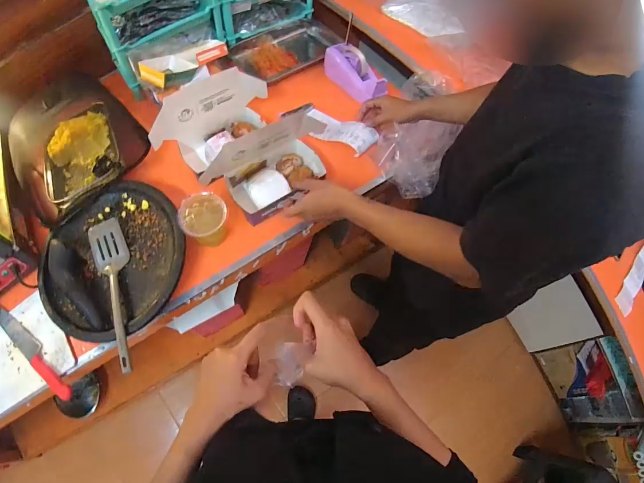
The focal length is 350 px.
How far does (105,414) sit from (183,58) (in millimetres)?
1290

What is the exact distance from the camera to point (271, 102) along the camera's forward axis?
855 mm

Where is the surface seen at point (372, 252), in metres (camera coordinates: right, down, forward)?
(0.195, 0.042, 1.340)

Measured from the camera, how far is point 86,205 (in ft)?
2.15

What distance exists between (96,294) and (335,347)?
0.50m

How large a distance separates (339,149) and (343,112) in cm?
13.9

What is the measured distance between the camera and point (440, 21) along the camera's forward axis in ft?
2.85

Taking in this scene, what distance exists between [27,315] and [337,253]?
3.801ft

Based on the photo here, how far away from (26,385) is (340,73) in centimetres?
106.9

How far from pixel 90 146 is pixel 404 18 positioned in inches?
38.63

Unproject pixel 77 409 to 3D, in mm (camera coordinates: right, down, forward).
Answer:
(-928, 644, 1000)

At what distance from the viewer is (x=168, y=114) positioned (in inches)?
25.91

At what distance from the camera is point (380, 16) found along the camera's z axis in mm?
1180

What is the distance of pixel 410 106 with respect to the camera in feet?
2.31

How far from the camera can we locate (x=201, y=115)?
71.4 cm

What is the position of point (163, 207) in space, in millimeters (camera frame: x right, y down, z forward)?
(-321, -74, 666)

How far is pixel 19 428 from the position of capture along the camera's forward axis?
867mm

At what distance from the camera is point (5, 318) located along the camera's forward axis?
1.845 feet
